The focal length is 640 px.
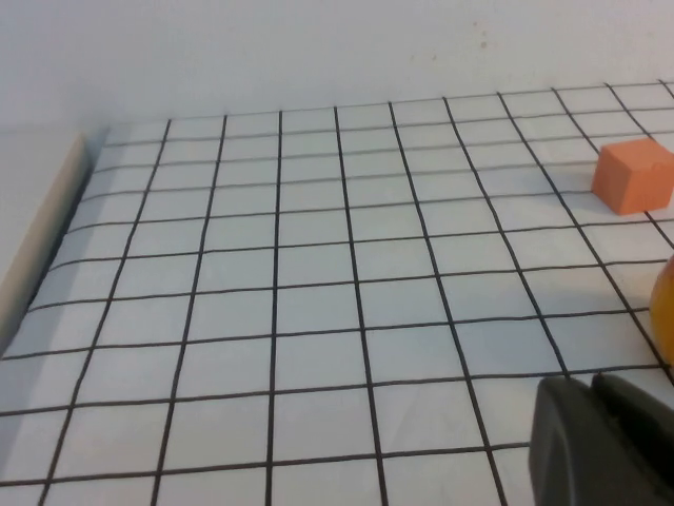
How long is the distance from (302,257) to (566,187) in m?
0.197

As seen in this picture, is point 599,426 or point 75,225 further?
point 75,225

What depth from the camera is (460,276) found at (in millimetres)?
389

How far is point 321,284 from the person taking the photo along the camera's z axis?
391mm

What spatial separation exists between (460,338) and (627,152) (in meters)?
0.178

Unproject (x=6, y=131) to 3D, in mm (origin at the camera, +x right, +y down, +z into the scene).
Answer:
(-291, -112, 567)

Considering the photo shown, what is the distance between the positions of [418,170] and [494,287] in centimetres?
14.1

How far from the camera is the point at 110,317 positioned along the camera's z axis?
37.8cm

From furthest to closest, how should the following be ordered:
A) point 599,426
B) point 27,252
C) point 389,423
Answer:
point 27,252, point 389,423, point 599,426

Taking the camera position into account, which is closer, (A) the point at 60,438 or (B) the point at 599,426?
(B) the point at 599,426

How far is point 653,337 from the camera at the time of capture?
13.59 inches

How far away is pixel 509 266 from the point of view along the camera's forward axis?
395 mm

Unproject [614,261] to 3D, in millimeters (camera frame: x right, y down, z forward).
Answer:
(167, 2, 393)

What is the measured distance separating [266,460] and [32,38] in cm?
40.8

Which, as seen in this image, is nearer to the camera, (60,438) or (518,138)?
(60,438)

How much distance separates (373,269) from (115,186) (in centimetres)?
22.3

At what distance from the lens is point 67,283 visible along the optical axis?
0.408 m

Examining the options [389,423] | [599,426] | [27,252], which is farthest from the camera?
[27,252]

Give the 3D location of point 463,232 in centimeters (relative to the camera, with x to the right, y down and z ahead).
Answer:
(8.2, -1.8, 42.3)

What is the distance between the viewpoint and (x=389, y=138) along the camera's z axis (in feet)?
1.736

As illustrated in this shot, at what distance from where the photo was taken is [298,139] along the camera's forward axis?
535 mm

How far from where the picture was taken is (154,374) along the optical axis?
0.342m

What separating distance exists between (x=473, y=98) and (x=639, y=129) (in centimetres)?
14.0
